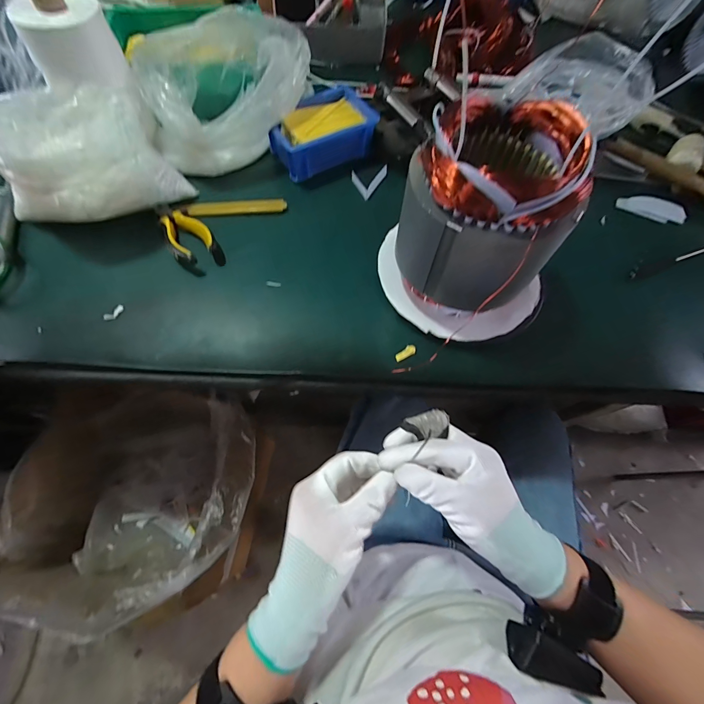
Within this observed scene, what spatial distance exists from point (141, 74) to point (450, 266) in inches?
18.73

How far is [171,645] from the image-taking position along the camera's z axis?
2.882 ft

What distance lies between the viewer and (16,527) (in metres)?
0.572

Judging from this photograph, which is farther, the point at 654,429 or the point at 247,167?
the point at 654,429

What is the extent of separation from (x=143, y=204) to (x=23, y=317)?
0.191 meters

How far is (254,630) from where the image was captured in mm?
249

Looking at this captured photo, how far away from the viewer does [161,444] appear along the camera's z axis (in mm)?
789

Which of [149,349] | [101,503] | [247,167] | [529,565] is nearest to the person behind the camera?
[529,565]

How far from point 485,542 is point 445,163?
298 mm

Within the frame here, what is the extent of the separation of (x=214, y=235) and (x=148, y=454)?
1.928 feet

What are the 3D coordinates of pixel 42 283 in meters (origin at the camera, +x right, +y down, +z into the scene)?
(-0.371, -0.082, 0.409)

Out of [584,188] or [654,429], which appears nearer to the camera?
[584,188]

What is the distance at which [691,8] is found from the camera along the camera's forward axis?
0.713 metres

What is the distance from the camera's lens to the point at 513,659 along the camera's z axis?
10.39 inches

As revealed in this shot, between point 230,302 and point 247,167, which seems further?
point 247,167

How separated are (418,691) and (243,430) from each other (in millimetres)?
499

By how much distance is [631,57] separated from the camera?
463 millimetres

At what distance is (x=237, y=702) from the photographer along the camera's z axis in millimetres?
234

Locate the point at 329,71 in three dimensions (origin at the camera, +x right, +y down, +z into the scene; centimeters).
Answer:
(-4.1, -52.1, 63.3)

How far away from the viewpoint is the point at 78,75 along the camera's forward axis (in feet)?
1.315

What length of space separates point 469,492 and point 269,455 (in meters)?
0.868

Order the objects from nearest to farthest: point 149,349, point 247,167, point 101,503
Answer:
point 149,349
point 247,167
point 101,503

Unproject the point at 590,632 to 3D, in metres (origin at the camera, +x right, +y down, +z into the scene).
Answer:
(0.184, 0.216, 0.263)
